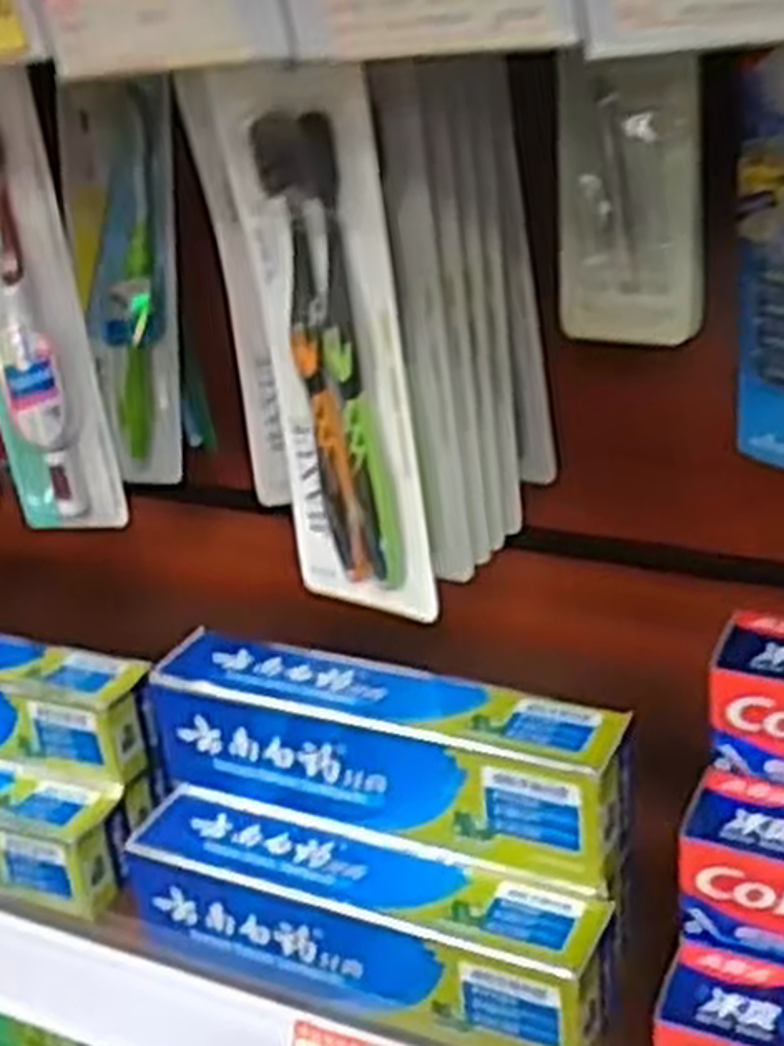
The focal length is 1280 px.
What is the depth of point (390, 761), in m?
0.480
